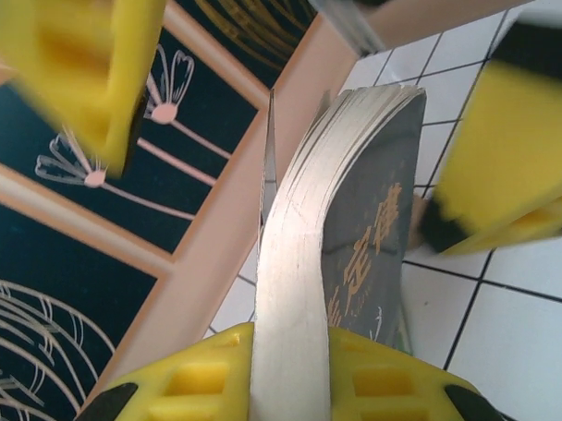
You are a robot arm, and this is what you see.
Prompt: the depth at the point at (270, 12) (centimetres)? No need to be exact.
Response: approx. 68 cm

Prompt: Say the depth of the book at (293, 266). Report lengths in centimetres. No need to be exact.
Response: approx. 8 cm

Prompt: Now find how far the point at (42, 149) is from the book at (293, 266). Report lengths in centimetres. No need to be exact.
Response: approx. 55 cm

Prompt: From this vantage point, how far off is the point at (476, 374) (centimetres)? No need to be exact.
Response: approx. 30 cm

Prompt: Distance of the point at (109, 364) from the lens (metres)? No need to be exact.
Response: approx. 0.57 m

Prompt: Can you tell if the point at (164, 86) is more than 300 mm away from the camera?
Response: yes

